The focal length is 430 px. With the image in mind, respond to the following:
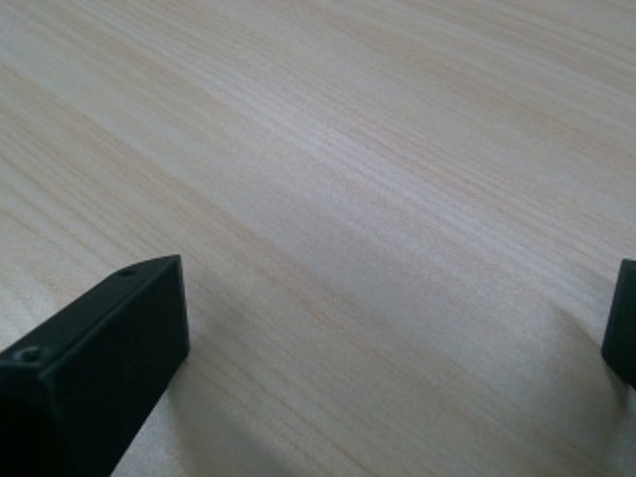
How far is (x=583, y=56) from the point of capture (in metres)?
0.133

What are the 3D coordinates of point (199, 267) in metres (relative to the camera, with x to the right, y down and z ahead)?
(-0.029, 0.007, 0.109)

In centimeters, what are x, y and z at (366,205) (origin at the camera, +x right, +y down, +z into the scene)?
(1.3, -0.9, 11.4)

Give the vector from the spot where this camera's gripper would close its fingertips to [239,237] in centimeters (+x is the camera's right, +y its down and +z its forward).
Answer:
(-3.7, -0.7, 0.1)

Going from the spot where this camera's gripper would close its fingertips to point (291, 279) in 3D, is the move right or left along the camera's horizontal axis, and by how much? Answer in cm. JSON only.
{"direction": "left", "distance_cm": 2.4}

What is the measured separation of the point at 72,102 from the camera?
0.137 m

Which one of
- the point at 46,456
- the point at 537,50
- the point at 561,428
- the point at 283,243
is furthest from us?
the point at 537,50

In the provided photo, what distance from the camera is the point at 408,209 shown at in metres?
0.112

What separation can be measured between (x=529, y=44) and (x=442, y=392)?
0.379 ft

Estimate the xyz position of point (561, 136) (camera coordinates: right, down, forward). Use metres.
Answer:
(0.070, -0.030, 0.119)

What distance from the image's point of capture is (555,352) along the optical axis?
9.3 cm

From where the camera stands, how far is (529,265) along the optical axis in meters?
0.103

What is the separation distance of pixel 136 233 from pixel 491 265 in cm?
9.1

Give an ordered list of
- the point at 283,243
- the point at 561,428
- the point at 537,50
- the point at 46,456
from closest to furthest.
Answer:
the point at 46,456
the point at 561,428
the point at 283,243
the point at 537,50

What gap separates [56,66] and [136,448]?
0.121 metres

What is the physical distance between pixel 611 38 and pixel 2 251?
19.2cm

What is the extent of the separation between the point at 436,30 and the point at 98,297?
131mm

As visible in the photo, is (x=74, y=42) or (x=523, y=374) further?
(x=74, y=42)

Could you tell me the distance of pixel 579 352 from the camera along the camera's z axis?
0.093 metres

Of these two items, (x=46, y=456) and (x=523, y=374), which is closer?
(x=46, y=456)

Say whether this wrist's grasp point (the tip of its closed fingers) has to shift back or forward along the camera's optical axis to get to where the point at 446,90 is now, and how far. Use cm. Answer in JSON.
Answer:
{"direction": "forward", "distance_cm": 1.9}

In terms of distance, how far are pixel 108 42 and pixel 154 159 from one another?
0.054 metres

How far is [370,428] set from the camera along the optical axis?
9.0cm

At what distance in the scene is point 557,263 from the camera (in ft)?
0.336

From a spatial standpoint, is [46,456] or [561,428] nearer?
[46,456]

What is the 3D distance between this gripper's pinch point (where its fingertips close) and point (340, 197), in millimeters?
21

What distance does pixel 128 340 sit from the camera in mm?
65
